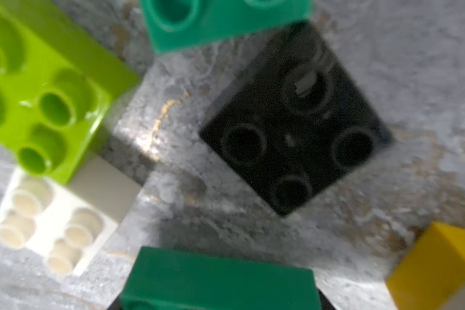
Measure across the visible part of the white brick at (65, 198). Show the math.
Actual size ≈ 3.6 cm
Opposite edges: (35, 252), (89, 158)
Size in the image = √((89 − 35)² + (252 − 158)²) = 108 px
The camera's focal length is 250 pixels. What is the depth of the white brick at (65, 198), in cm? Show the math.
Depth = focal length × actual size ÷ size in the image = 250 × 3.6 ÷ 108 = 8.3 cm
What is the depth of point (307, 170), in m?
0.060
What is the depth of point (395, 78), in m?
0.067
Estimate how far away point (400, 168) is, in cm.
7.9
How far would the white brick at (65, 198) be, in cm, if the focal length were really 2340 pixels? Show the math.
Depth = focal length × actual size ÷ size in the image = 2340 × 3.6 ÷ 108 = 78.0 cm
